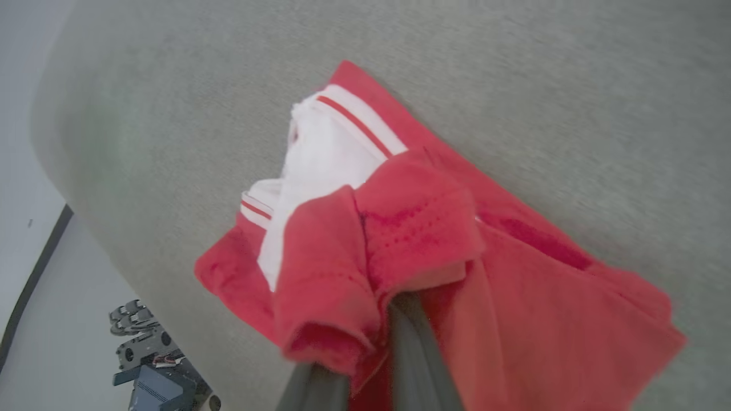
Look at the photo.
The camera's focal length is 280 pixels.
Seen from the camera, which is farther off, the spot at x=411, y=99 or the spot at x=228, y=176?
spot at x=228, y=176

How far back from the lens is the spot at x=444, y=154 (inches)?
6.8

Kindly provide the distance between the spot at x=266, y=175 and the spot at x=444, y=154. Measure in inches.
5.2

